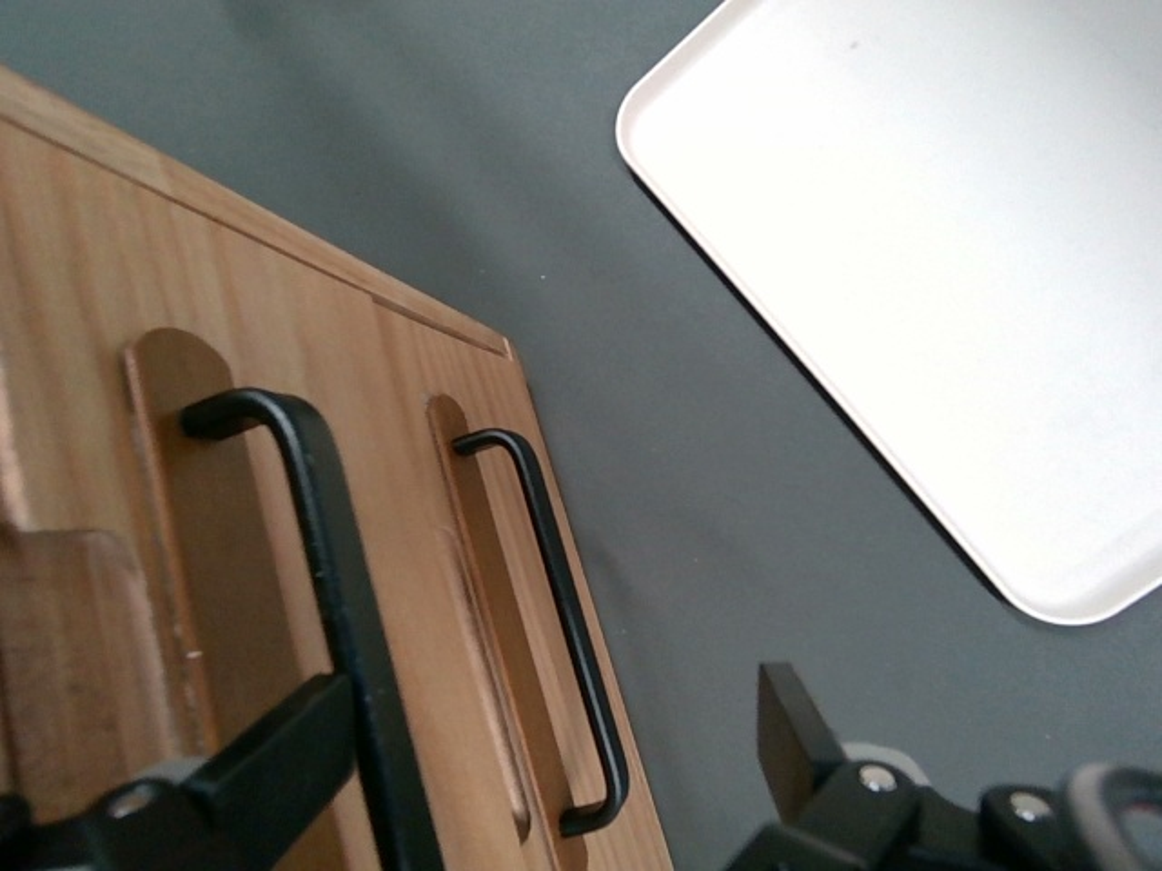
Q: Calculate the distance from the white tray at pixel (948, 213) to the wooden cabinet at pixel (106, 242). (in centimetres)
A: 37.7 centimeters
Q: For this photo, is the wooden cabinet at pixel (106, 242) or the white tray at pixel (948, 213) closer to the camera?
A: The wooden cabinet, I think.
